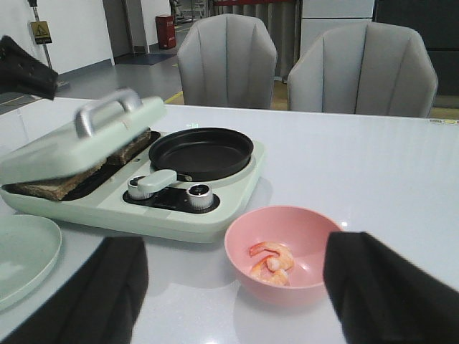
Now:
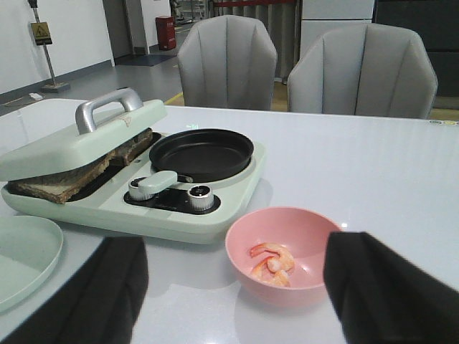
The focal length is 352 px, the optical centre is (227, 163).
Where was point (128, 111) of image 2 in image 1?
[127, 112]
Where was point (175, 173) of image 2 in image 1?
[174, 172]
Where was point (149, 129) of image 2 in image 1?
[148, 128]
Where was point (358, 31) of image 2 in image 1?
[359, 30]
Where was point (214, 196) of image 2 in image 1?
[214, 195]
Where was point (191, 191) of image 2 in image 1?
[191, 190]
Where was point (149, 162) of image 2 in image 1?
[149, 161]
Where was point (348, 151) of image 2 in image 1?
[348, 150]
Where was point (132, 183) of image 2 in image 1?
[131, 182]
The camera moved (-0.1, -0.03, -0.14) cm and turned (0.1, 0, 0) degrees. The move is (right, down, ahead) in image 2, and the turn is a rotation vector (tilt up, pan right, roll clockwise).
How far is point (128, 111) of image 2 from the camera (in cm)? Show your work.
In image 1: (127, 112)
Lens distortion: small
With the camera's turn undone = (127, 112) rotated by (-0.1, 0, 0) degrees = (127, 113)
Parallax in y = 113 − 111 = 2 px, too small to triangulate
Depth by eye ≈ 56.2 cm
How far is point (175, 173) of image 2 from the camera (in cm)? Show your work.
In image 1: (174, 172)
Lens distortion: small
With the camera's turn undone = (174, 172) rotated by (-0.1, 0, 0) degrees = (174, 173)
Parallax in x = 174 − 175 = -1 px, too small to triangulate
Depth by eye ≈ 45.7 cm
